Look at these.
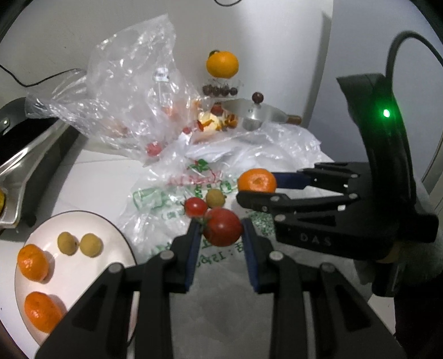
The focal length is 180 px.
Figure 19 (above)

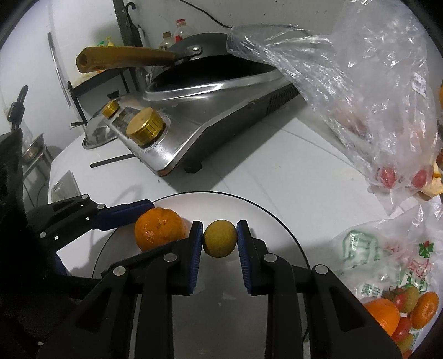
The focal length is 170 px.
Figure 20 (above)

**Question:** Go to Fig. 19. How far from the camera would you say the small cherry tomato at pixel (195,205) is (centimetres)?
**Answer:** 20.4

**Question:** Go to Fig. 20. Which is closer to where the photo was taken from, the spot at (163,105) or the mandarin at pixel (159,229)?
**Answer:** mandarin at pixel (159,229)

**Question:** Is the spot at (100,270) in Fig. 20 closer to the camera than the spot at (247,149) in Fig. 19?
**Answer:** Yes

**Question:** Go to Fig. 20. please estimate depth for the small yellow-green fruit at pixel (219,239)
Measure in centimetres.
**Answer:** 10.7

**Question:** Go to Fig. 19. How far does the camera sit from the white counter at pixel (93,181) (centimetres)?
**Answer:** 23.7

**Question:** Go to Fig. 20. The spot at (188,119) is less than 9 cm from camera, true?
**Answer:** No

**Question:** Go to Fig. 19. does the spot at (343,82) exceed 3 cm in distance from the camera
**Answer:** Yes

